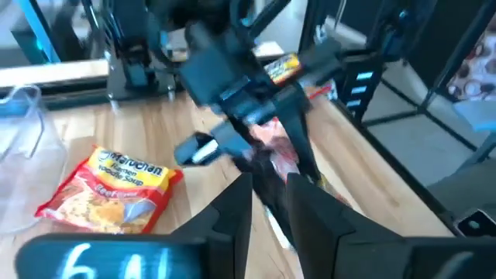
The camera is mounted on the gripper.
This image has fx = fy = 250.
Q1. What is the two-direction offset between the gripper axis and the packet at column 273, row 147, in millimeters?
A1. right 10 mm, down 23 mm

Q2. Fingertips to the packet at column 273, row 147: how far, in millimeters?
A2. 109 mm

